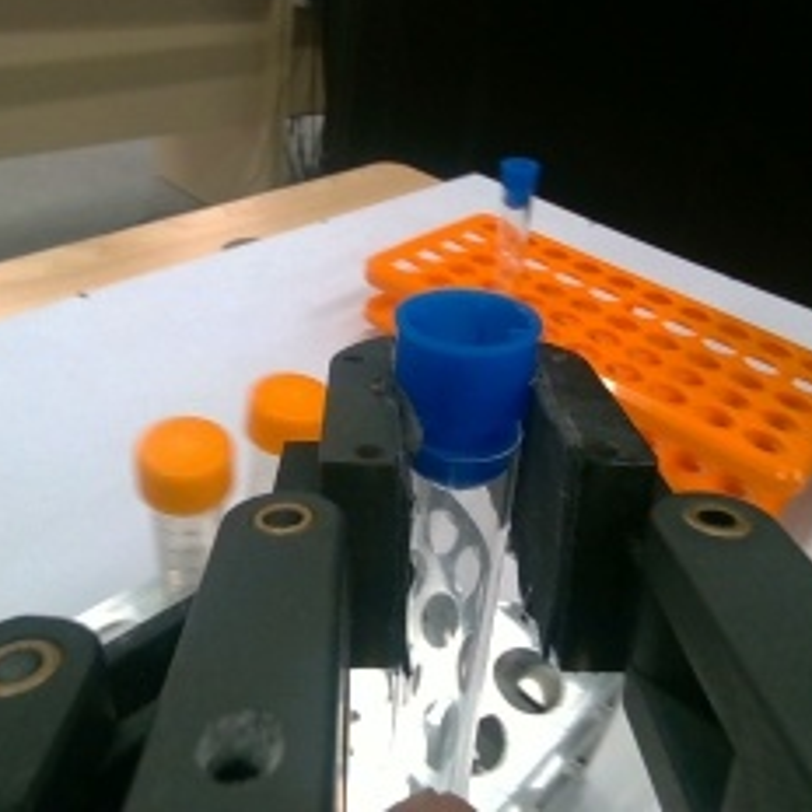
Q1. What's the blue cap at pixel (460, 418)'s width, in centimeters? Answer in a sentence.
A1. To grasp the blue cap at pixel (460, 418), the gripper must open about 1.6 cm.

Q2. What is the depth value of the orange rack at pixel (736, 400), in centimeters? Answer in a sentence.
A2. The orange rack at pixel (736, 400) is at a depth of 35.7 cm.

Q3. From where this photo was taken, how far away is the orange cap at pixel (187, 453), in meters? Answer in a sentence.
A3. The range from the camera to the orange cap at pixel (187, 453) is 0.160 m.

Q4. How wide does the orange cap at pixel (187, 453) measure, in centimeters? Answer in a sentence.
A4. In reality, the orange cap at pixel (187, 453) is 1.9 cm wide.

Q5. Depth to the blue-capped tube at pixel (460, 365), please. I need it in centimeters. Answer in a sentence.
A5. The blue-capped tube at pixel (460, 365) sits 9.2 cm from the camera.

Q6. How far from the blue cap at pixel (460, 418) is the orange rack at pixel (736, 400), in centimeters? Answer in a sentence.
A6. As the crow flies, the orange rack at pixel (736, 400) to the blue cap at pixel (460, 418) is 30.7 cm.

